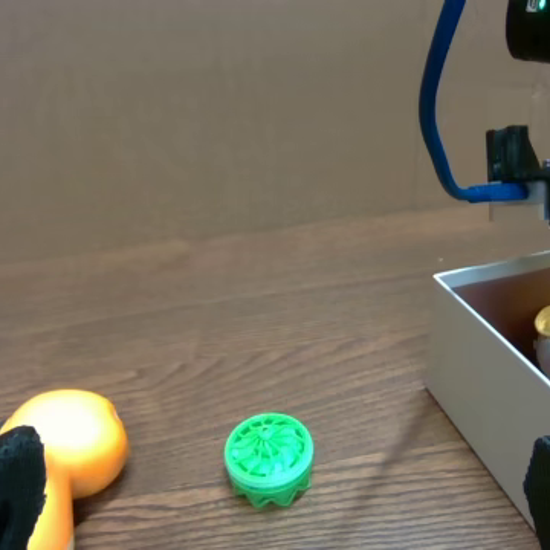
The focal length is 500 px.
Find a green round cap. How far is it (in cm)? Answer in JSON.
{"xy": [268, 443], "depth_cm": 28.5}
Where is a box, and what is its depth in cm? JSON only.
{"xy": [506, 407], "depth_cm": 24.8}
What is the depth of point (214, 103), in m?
0.528
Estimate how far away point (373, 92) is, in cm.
54.8
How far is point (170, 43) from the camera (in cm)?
49.4
